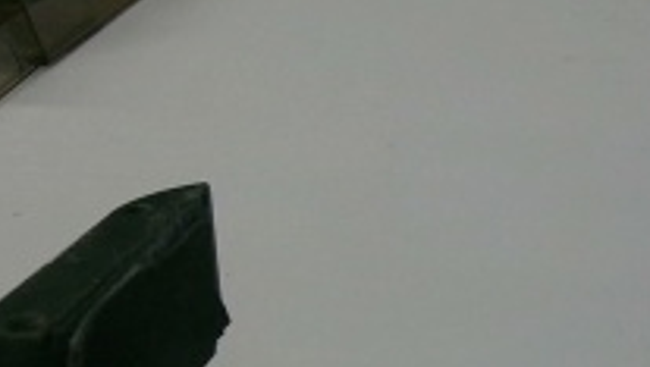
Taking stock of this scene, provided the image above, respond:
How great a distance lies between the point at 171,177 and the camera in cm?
30.3

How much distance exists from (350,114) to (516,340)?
5.88 inches

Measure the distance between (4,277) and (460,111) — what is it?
0.628 ft

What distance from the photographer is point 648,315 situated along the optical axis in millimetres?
201

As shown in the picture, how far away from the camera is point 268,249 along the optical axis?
256mm

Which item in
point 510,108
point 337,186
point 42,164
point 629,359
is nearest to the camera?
point 629,359

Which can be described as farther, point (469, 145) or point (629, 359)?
point (469, 145)

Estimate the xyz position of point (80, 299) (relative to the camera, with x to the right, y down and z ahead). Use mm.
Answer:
(-23, 11, 72)

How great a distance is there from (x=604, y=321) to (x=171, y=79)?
0.257 meters

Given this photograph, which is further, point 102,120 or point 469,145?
point 102,120

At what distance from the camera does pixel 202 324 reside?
93 millimetres

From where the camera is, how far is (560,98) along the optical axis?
305 millimetres

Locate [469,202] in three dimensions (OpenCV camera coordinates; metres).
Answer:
(0.056, 0.007, 0.258)

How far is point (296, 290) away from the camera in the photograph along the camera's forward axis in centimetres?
23.8

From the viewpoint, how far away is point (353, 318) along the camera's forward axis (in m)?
0.223

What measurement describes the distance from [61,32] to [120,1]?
0.055 m

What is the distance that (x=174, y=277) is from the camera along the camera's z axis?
0.085m

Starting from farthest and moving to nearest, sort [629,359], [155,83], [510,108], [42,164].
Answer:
[155,83] > [42,164] > [510,108] > [629,359]

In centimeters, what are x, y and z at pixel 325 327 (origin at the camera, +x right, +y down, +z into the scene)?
(0.1, 4.6, 22.2)

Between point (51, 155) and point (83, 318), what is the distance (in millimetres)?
280

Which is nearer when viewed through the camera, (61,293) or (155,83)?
(61,293)

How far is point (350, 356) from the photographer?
21.1cm

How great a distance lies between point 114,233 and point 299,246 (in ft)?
0.560
